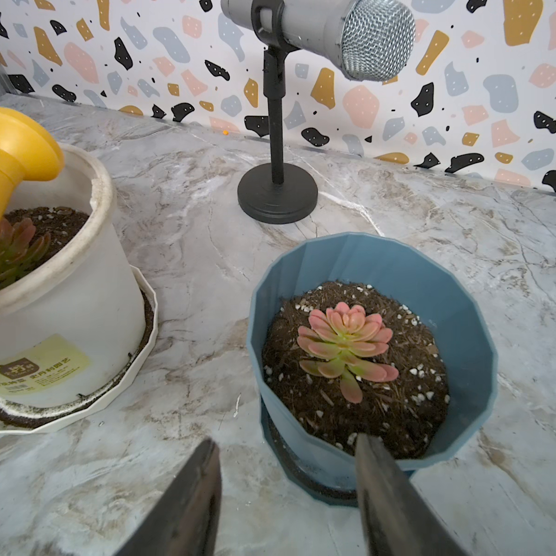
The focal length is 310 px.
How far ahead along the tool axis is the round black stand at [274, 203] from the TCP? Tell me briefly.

About 13.2 inches, forward only.

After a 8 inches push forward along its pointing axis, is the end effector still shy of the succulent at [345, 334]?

No.

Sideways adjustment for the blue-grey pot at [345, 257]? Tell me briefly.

Best guess: 1.5 inches right.

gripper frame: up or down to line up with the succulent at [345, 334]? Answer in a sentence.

Shift down.

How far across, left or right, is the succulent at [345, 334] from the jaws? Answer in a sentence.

My estimate is 1.3 inches right.

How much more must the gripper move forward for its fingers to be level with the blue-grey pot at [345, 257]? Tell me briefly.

About 6.0 inches, forward only.

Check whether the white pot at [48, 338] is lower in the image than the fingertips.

No.

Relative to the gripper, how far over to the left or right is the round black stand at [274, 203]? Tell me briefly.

1.0 inches left, more or less.

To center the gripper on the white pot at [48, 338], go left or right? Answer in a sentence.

I'm going with left.

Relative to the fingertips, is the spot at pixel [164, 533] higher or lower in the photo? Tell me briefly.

The spot at pixel [164, 533] is lower in the photo.

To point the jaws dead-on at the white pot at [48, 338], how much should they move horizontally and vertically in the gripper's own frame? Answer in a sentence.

You'd move 6.2 inches left and 1.4 inches down.

